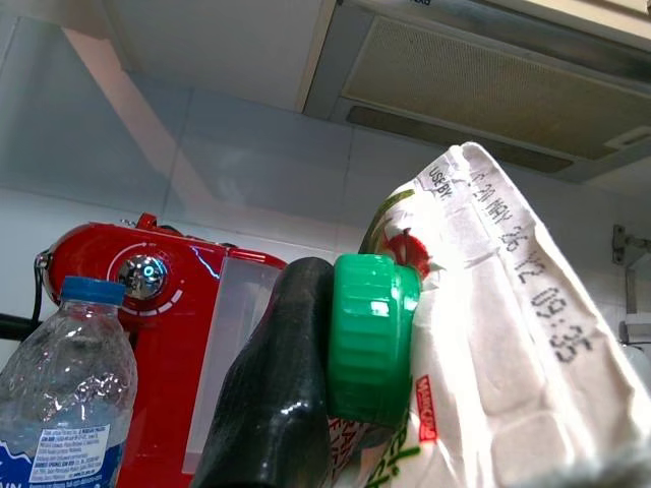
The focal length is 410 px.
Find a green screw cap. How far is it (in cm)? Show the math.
Location: (376, 290)
Endpoints: (366, 421), (378, 255)
Size in the image = √((378 - 366)² + (421 - 255)²) = 166 px
True size ≈ 2.7 cm
Depth = focal length · true size / size in the image = 410 · 2.7 / 166 = 6.7 cm
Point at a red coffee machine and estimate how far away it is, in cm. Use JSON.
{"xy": [197, 294], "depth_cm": 40.3}
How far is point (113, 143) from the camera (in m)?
0.634
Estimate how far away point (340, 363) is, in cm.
6.2
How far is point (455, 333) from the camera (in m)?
0.062
